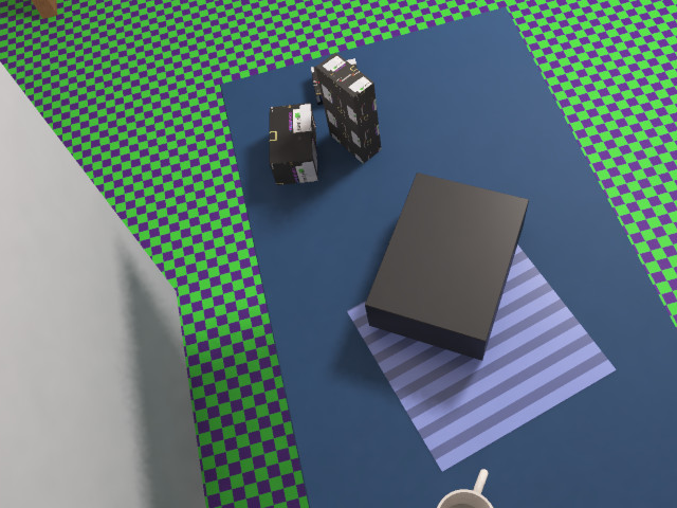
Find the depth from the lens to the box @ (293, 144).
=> 45 inches
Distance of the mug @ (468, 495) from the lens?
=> 33 inches
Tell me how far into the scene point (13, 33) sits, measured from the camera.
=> 100 inches
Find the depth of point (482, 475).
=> 33 inches
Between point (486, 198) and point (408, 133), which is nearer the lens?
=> Point (486, 198)
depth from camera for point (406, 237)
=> 40 inches
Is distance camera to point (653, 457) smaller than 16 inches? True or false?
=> False
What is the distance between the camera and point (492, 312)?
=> 37 inches
